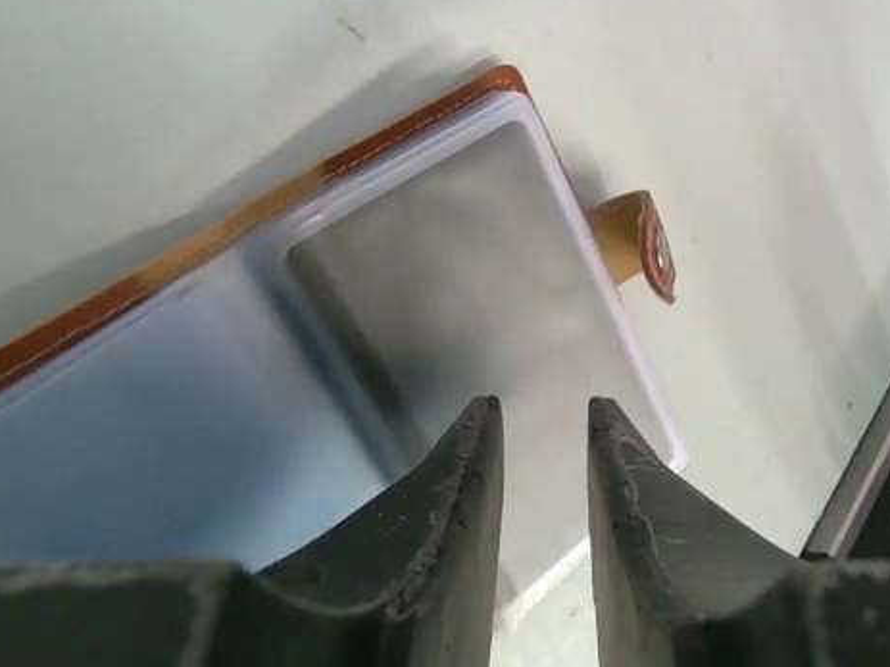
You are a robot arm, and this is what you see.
So is the grey card at (445,275) left of the fingers, or right of them?
Hmm, left.
Sideways adjustment for the bluish card at (118,448)? Report lengths in centimetres.
I'd say 6.3 cm to the left.
Distance from the jaw tips to the grey card at (445,275) along the approach axis? Report lengths in centimetres.
Around 2.3 cm to go.
